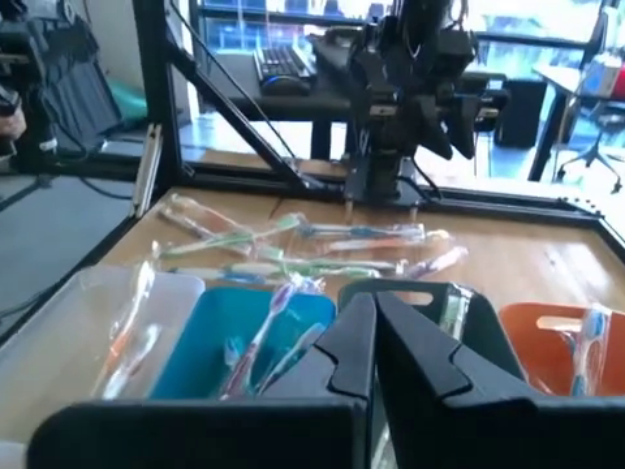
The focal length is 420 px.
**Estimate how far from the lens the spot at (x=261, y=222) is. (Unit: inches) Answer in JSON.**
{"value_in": 25.6}

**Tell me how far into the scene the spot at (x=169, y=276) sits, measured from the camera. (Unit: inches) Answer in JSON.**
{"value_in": 16.6}

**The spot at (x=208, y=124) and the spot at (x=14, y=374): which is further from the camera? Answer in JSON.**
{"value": "spot at (x=208, y=124)"}

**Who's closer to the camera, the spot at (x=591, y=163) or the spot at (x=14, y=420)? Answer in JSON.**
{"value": "spot at (x=14, y=420)"}

